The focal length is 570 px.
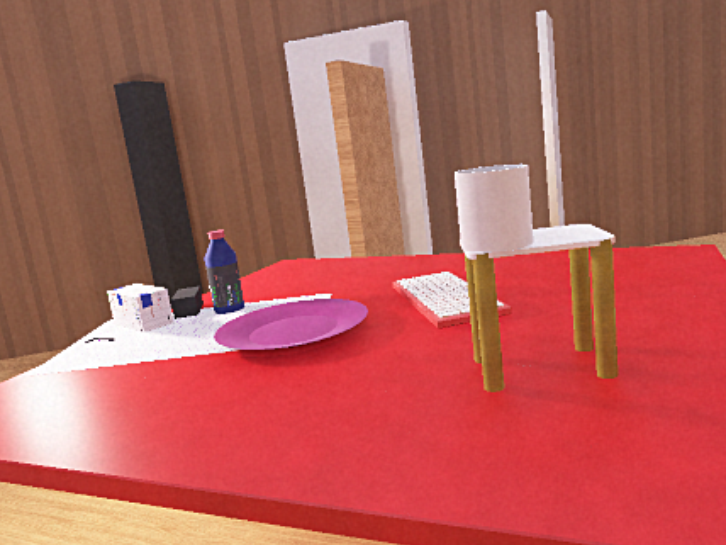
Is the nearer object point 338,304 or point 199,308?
point 338,304

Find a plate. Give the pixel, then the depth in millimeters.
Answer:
[290,325], 1037 millimeters

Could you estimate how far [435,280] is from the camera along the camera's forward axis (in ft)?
3.796

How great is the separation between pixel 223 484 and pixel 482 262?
35.2cm

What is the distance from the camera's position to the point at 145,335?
1.114 meters

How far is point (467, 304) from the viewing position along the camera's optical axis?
0.970 meters

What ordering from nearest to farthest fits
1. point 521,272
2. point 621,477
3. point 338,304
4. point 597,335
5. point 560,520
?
point 560,520 < point 621,477 < point 597,335 < point 338,304 < point 521,272

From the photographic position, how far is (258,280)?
1.451 meters

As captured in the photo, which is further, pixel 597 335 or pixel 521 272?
pixel 521 272

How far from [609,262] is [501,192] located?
0.151 metres

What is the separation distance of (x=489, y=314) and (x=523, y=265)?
2.073 feet

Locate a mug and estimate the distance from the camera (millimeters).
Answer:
(494,207), 624 millimeters

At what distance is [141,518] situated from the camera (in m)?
1.630

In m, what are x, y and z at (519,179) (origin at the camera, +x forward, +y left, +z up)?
(0.624, -0.175, 0.104)

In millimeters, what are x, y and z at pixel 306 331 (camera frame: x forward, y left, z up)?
(987, 94, -100)

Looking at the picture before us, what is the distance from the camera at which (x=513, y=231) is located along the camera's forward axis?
2.070 ft

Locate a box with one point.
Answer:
(141, 308)

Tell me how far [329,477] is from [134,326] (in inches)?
28.60

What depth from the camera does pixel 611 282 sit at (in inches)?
25.23

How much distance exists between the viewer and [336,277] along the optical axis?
1375 millimetres
